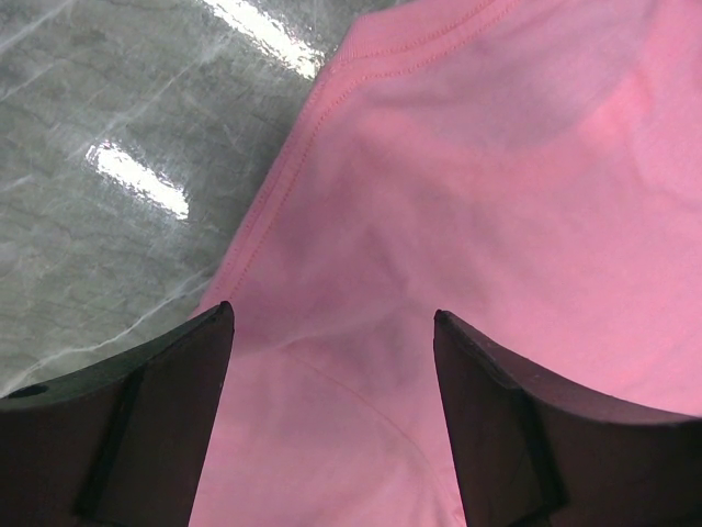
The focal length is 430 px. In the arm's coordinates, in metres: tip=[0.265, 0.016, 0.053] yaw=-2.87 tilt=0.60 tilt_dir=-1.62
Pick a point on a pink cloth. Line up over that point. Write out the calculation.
Pink cloth: pixel (488, 161)
Spot straight below the gripper: (316, 275)
Gap right in the picture ≈ 0.076 m
Gap up in the picture ≈ 0.048 m
Picture right, in the arm's axes = (cos(yaw), sin(yaw)) = (cos(-2.87), sin(-2.87)) = (-0.963, -0.268)
Picture up, in the arm's axes = (-sin(yaw), cos(yaw)) = (0.268, -0.963)
Move = gap right × picture right + gap up × picture up = 0.076 × (-0.963, -0.268) + 0.048 × (0.268, -0.963) = (-0.060, -0.067) m
Goal = tip + move = (0.265, 0.016) + (-0.060, -0.067) = (0.205, -0.051) m
Distance to move = √((-0.060)² + (-0.067)²) = 0.090 m
Lined up before moving (within 0.02 m)? 0.090 ≥ 0.02, so no
